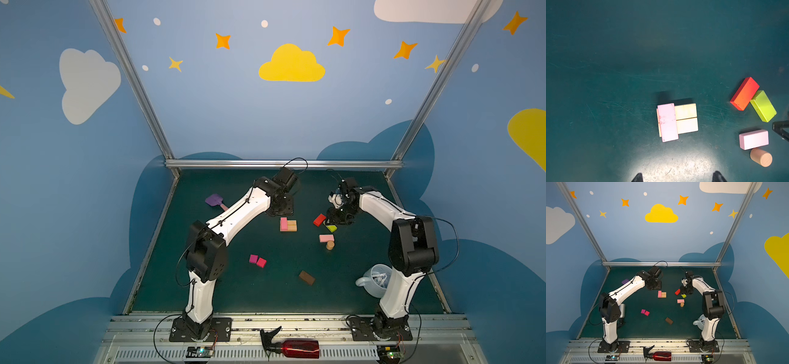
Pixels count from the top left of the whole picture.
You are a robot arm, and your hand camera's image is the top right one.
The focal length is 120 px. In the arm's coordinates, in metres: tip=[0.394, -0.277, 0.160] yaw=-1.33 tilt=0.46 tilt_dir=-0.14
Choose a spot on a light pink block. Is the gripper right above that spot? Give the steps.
Light pink block: at (667, 122)
Spot straight below the gripper: (663, 134)
Gap right in the image ~ 0.006 m
Gap up in the image ~ 0.018 m
Image right, in the arm's axes = (cos(yaw), sin(yaw)) = (cos(-1.33), sin(-1.33)) = (0.238, -0.971)
Image up, in the arm's axes = (-sin(yaw), cos(yaw)) = (0.971, 0.238)
Move = gap right * image right + gap up * image up = 0.006 * (0.238, -0.971) + 0.018 * (0.971, 0.238) = (0.019, -0.002) m
Goal = tip + move = (0.394, -0.277) + (0.019, -0.002) = (0.413, -0.279) m
Length of the move = sqrt(0.019**2 + (-0.002)**2) = 0.019 m
Lined up (within 0.02 m)? 0.019 < 0.02, so yes
